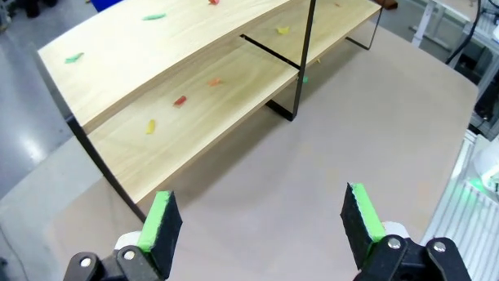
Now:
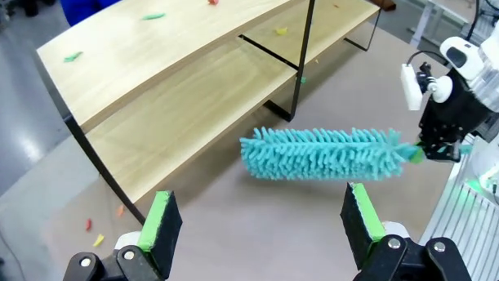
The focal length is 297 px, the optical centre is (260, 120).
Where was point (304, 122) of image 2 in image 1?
[306, 121]
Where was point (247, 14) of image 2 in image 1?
[248, 14]
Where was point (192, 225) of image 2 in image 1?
[193, 224]
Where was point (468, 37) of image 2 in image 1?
[470, 36]
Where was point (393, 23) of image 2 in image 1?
[394, 21]
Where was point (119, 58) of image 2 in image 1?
[120, 59]
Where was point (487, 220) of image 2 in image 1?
[490, 219]
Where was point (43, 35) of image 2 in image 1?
[44, 36]
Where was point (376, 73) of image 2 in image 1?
[377, 72]
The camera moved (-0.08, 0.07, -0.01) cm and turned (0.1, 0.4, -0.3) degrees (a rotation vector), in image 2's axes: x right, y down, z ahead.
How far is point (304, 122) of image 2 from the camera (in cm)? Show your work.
Same point in image 1: (306, 121)
Lens distortion: small
Corrected for the turn = (306, 121) rotated by (-0.1, -0.4, 0.3) degrees = (304, 122)
Parallax in x = 304 - 304 = 0 px, too small to triangulate
Depth: about 71.2 cm
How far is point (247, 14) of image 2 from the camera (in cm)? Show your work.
Same point in image 1: (248, 14)
Lens distortion: small
Corrected for the turn = (248, 14) rotated by (-0.1, -0.4, 0.3) degrees = (246, 14)
Parallax in x = 246 - 247 = -1 px, too small to triangulate
Depth: about 38.9 cm
